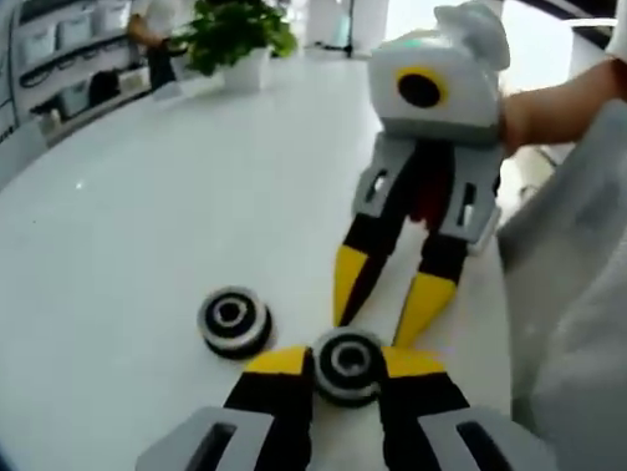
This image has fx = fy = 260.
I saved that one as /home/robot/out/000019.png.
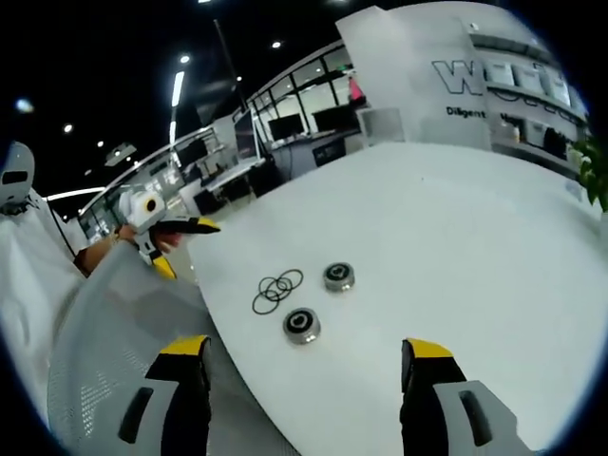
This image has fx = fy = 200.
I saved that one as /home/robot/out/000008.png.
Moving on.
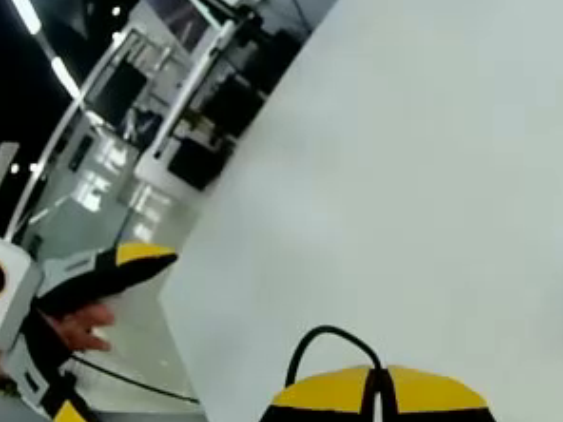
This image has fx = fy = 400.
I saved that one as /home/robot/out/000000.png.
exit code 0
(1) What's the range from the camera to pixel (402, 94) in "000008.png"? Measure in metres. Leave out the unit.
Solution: 1.684
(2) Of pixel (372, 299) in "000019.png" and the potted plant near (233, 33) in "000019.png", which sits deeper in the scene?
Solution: potted plant near (233, 33) in "000019.png"
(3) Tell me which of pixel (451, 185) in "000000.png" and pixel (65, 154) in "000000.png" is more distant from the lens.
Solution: pixel (65, 154) in "000000.png"
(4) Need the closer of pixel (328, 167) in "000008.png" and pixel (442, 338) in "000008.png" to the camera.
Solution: pixel (442, 338) in "000008.png"
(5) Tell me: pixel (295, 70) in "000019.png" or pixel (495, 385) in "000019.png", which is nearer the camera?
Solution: pixel (495, 385) in "000019.png"
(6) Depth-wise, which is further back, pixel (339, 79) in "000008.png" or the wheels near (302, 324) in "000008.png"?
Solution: pixel (339, 79) in "000008.png"
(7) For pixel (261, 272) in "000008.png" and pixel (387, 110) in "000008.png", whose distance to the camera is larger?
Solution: pixel (387, 110) in "000008.png"
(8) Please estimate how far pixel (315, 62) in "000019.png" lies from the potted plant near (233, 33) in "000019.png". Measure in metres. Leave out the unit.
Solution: 0.980
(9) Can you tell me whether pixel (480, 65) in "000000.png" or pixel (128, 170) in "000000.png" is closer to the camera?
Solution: pixel (480, 65) in "000000.png"
